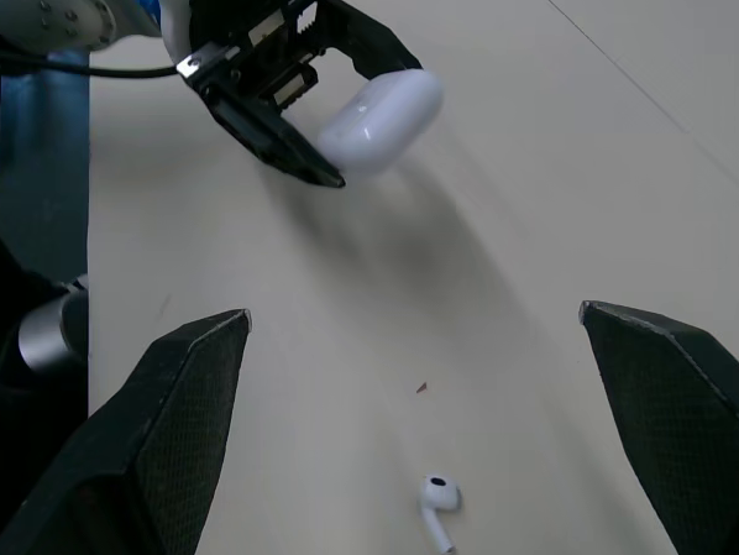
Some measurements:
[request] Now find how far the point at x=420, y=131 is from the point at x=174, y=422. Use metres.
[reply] Around 0.156 metres.
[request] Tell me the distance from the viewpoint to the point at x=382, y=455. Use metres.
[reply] Around 0.219 metres.
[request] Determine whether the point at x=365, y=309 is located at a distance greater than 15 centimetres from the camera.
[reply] Yes.
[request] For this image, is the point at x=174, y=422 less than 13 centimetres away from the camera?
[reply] Yes.
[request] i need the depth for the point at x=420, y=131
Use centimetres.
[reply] Around 19.3 centimetres.
